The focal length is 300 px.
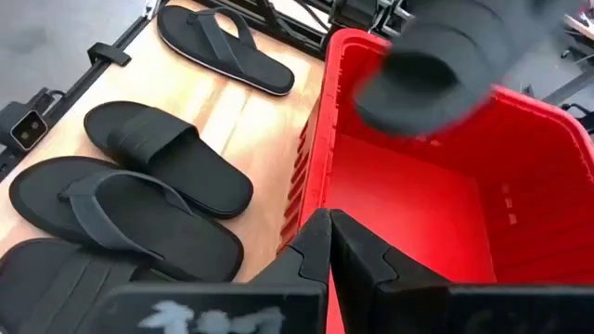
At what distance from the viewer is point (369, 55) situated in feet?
1.44

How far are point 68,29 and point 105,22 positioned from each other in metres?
0.17

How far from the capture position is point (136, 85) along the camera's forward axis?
1.638 ft

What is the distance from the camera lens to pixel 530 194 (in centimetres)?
51.1

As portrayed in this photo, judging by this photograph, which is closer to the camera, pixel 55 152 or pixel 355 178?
pixel 55 152

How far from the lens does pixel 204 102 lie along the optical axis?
53.3cm

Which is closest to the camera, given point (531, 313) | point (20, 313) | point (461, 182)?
point (531, 313)

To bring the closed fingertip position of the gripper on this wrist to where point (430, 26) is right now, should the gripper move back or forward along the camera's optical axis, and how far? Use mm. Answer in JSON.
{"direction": "forward", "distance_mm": 159}

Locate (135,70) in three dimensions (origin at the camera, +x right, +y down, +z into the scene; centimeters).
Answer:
(-27.8, -16.8, 51.2)

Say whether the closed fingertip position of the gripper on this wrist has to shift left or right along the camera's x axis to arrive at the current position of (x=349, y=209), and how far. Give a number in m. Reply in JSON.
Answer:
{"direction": "right", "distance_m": 0.077}

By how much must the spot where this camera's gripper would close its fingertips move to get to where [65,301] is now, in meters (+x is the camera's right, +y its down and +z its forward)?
(-0.240, 0.113, 0.184)

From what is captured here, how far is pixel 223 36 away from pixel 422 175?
1.539 feet

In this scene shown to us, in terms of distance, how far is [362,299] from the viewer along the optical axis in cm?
6.7

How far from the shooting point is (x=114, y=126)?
424mm

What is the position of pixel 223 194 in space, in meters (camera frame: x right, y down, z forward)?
(-0.108, 0.037, 0.436)

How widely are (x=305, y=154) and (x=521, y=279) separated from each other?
16.14 inches

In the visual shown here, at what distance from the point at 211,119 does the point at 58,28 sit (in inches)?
56.04

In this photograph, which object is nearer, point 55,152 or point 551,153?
point 55,152

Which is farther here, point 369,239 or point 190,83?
point 190,83

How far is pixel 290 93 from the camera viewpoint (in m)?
0.62

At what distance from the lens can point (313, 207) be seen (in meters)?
0.27

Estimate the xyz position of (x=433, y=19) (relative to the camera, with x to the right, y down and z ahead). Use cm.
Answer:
(12.2, -13.4, 26.7)

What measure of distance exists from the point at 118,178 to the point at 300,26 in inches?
20.41

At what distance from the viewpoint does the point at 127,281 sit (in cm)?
31.6

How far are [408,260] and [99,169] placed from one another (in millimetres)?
432

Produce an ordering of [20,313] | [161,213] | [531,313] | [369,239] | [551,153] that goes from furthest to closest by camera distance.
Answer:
[551,153] > [161,213] > [20,313] > [369,239] > [531,313]

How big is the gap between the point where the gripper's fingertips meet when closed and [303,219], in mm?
157
